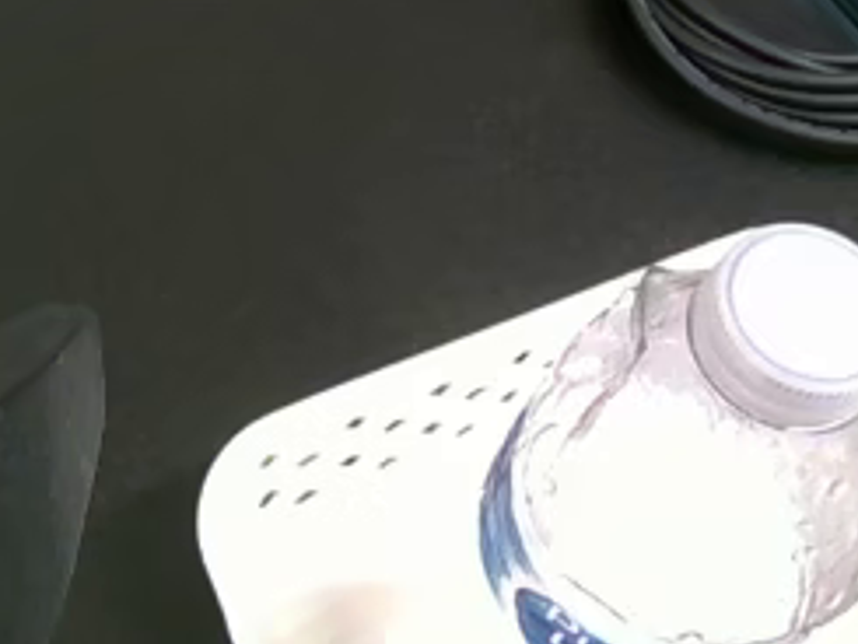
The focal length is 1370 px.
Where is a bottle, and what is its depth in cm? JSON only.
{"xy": [702, 477], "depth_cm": 20.7}
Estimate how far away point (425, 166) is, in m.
0.44
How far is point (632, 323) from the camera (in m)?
0.22
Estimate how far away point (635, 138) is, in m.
0.46
